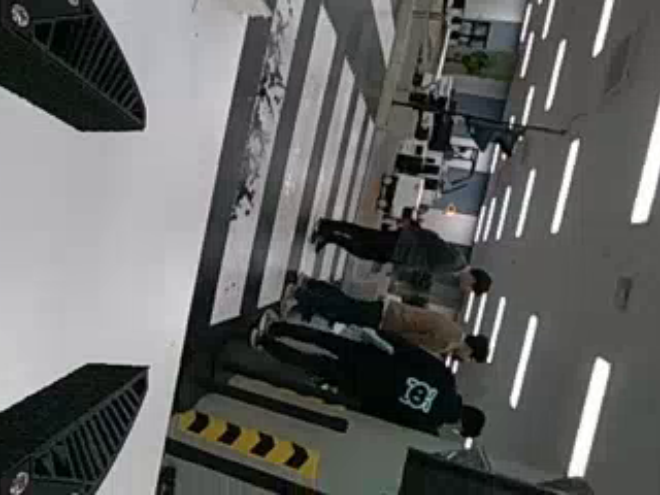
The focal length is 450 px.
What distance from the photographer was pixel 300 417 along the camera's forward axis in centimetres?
228.7

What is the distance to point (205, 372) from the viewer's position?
8.283ft

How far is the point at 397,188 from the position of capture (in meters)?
7.492

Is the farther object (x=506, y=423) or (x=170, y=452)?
(x=506, y=423)

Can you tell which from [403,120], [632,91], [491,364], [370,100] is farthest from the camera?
[491,364]

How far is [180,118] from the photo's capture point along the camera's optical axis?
55.6 centimetres

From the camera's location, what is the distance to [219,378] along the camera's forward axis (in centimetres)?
277.3

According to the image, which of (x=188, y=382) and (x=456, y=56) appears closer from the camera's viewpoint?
(x=188, y=382)

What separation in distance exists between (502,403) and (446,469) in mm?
5825

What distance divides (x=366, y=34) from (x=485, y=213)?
19.850ft

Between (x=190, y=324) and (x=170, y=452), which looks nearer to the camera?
(x=170, y=452)

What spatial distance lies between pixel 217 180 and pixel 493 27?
382.00 inches

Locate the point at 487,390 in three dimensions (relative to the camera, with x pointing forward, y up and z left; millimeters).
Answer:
(7788, -2463, -2696)

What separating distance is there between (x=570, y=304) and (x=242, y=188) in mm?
3997

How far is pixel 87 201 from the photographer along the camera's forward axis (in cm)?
43.2

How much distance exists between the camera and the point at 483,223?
9689mm

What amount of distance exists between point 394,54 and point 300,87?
12.585 feet

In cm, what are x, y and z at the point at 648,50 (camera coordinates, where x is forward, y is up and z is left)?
(437.0, 188.9, -304.3)

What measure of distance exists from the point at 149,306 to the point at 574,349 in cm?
481.9

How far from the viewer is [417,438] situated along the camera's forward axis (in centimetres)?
279.5

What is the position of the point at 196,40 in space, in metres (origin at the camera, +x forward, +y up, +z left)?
(0.551, 0.260, 0.167)

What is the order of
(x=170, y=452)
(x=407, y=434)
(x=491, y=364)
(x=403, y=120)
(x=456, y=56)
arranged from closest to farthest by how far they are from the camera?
1. (x=170, y=452)
2. (x=407, y=434)
3. (x=403, y=120)
4. (x=491, y=364)
5. (x=456, y=56)

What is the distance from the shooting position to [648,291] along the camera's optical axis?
3.337 metres
